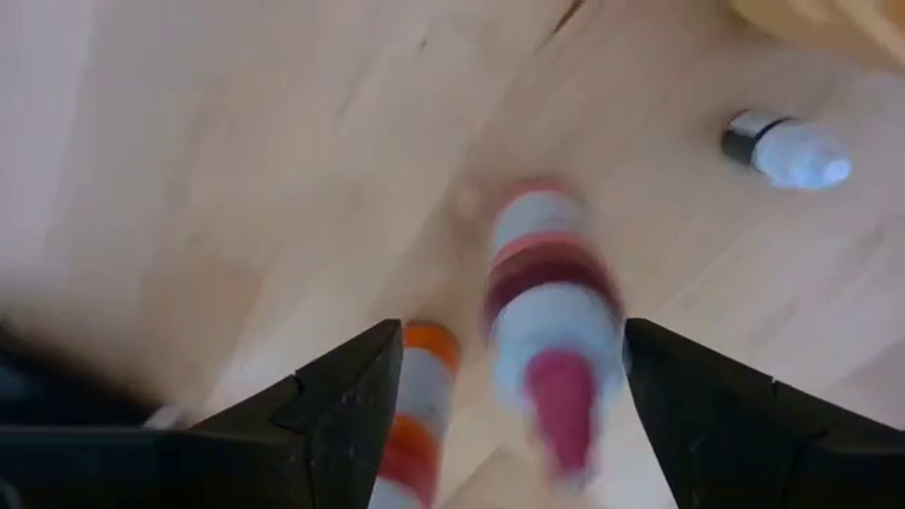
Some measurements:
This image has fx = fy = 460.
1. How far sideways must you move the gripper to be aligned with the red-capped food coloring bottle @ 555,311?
Right by 1.2 cm
